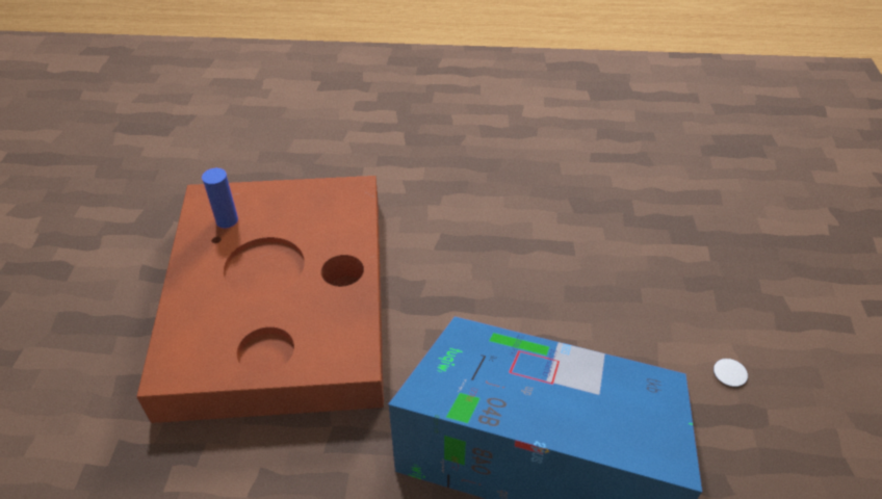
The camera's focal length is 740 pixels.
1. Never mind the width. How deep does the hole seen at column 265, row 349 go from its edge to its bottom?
7 mm
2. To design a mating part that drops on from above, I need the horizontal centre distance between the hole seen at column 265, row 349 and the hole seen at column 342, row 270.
76 mm
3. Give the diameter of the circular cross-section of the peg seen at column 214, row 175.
16 mm
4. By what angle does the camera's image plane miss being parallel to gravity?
46°
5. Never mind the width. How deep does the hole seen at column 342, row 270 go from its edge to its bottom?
22 mm
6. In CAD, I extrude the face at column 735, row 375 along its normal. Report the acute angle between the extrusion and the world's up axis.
0°
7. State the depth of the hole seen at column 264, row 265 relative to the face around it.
5 mm
